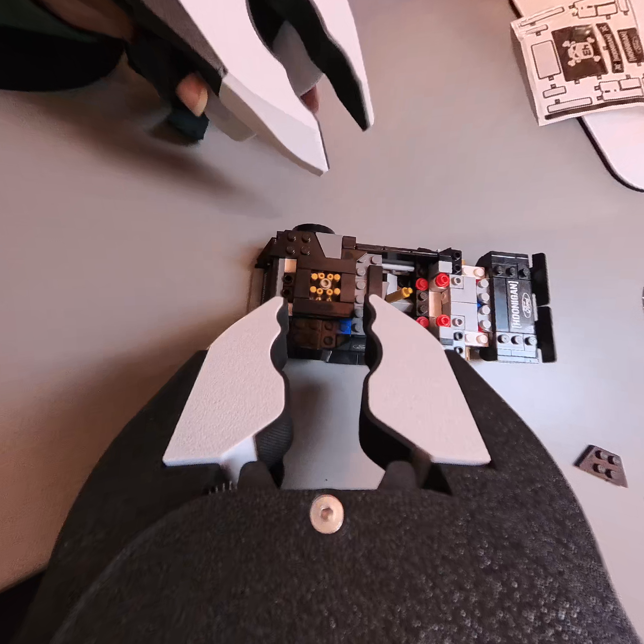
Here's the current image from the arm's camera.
measured distance the surface at <46, 13> to the surface at <532, 88> (centimeters)	32.4
the surface at <171, 580> to the surface at <604, 396> straight line (centimeters)	24.6
distance from camera to the surface at <604, 396> (centimeters)	17.9
Euclidean distance the surface at <616, 167> to the surface at <398, 441> (centimeters)	29.4
viewer distance to the surface at <508, 39> (centimeters)	23.1
the surface at <616, 167> depth beyond the surface at <171, 580> (centimeters)	16.7
the surface at <398, 441> distance from viewpoint (centimeters)	6.6
range to the surface at <46, 13> (centimeters)	14.8
